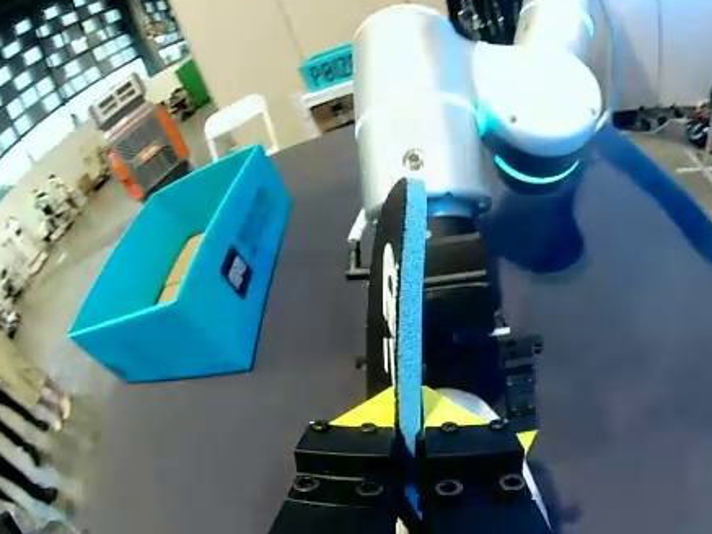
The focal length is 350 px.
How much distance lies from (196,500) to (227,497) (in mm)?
51

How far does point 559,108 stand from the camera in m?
0.204

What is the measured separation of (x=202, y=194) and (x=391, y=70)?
0.550m

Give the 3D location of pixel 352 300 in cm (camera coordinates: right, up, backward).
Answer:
(-0.4, -4.2, -42.9)

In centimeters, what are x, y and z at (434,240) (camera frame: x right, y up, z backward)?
(4.9, 1.7, -21.4)

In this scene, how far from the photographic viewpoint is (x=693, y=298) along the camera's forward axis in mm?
233

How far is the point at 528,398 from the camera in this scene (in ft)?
0.681

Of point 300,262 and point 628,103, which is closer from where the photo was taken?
point 300,262

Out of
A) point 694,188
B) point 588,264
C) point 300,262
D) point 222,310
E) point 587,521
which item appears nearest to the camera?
point 587,521

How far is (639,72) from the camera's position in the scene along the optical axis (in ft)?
4.555

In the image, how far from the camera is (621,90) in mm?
1530

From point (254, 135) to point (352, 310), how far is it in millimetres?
2382

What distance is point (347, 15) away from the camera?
164.6cm

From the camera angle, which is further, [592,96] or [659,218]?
[659,218]

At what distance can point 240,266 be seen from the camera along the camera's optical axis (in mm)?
443

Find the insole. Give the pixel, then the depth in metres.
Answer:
[409, 288], 0.102 metres

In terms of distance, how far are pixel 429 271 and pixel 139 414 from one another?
1.643ft

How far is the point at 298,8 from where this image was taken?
64.99 inches
